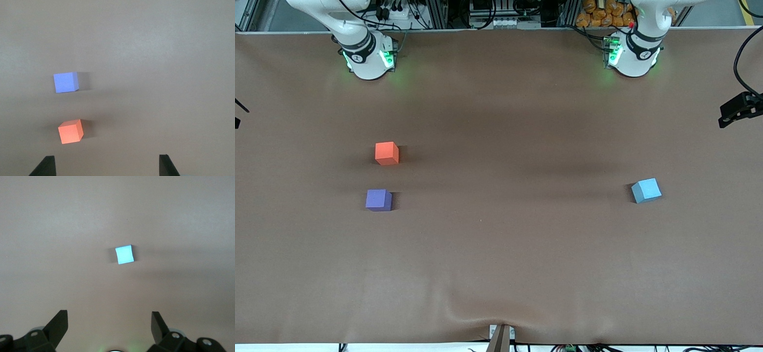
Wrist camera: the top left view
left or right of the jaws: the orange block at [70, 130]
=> left
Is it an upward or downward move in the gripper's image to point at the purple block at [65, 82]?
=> up
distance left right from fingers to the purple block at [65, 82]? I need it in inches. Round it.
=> left 6
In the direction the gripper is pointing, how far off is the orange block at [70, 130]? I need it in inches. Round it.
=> 16
